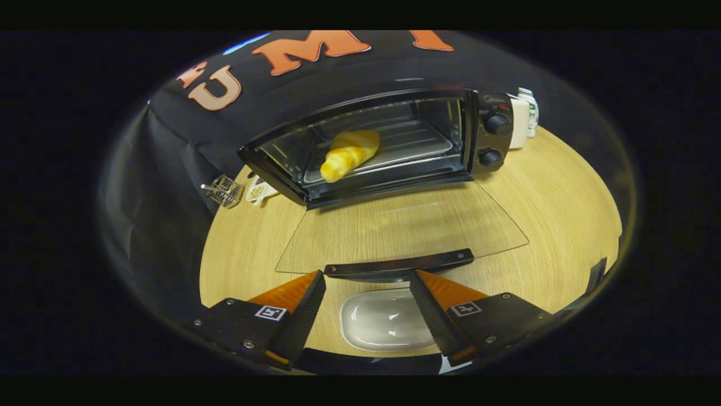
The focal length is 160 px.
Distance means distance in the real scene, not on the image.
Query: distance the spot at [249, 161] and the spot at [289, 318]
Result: Somewhere around 230 mm.
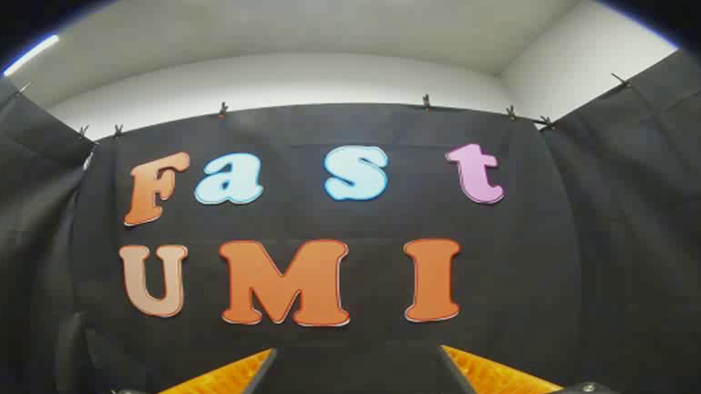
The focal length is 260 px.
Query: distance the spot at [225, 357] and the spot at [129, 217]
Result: Somewhere around 685 mm.
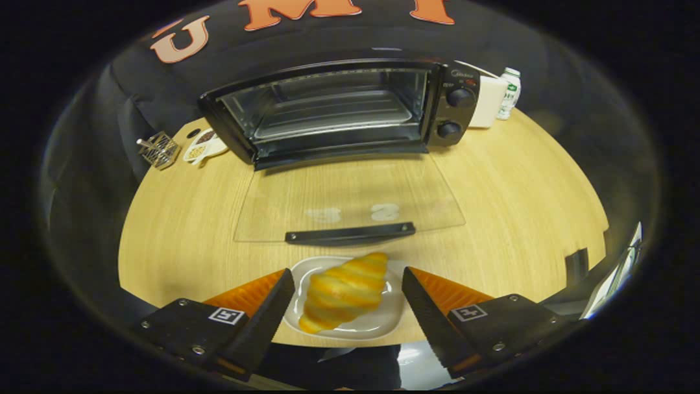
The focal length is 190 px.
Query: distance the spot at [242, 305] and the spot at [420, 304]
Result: Somewhere around 119 mm.
